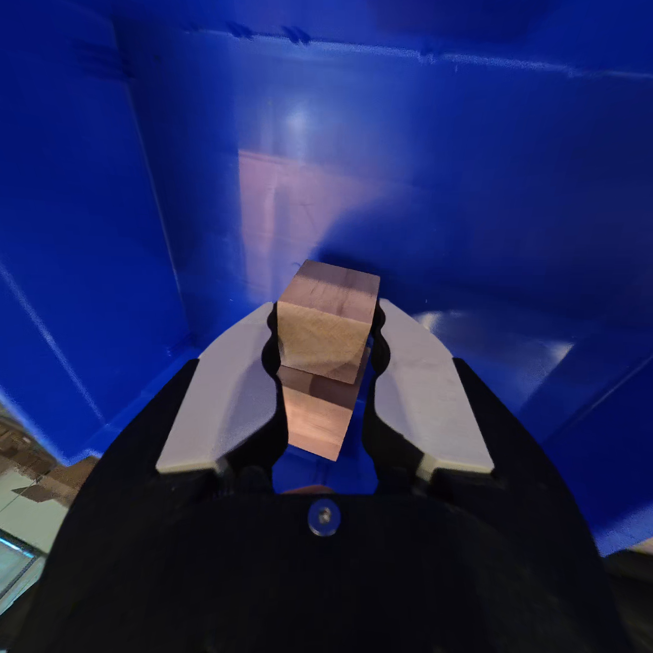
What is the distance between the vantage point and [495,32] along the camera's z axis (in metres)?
0.086

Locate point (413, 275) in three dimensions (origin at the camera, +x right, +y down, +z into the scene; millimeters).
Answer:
(44, -26, 138)

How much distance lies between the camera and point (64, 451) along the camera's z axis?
15.1 cm

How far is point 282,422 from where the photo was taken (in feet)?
0.247

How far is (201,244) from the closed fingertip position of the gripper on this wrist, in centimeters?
8.7

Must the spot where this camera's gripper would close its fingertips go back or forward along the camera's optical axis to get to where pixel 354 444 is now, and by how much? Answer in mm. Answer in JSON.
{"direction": "forward", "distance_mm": 34}

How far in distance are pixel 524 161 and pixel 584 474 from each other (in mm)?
158

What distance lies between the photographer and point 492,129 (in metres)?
0.099

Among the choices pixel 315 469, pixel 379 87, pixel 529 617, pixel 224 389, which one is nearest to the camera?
pixel 529 617

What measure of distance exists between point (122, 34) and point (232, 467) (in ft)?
0.573

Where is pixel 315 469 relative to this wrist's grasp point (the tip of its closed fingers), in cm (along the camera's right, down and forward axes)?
(-0.7, 9.5, 2.0)

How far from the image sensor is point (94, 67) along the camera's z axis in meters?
0.112

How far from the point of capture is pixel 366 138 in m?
0.112

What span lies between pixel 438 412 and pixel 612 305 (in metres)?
0.110

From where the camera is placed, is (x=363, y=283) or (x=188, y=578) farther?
(x=363, y=283)

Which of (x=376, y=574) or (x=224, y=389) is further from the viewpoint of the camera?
(x=224, y=389)

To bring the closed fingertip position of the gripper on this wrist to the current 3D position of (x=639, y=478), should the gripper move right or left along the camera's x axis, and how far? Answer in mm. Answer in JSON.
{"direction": "right", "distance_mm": 136}

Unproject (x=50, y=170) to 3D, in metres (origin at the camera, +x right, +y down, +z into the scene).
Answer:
(-0.111, -0.063, 0.110)

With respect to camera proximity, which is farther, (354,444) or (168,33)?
(354,444)

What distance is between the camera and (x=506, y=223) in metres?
0.114

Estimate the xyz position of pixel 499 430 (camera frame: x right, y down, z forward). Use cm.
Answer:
(4.3, 2.6, 6.8)

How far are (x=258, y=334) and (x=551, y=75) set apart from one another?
0.421 feet

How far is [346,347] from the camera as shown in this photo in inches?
4.53

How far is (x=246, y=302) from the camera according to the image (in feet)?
0.594

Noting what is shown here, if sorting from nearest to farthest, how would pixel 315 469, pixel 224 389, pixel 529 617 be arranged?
pixel 529 617
pixel 224 389
pixel 315 469

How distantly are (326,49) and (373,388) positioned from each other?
121 millimetres

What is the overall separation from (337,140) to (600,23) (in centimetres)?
8.3
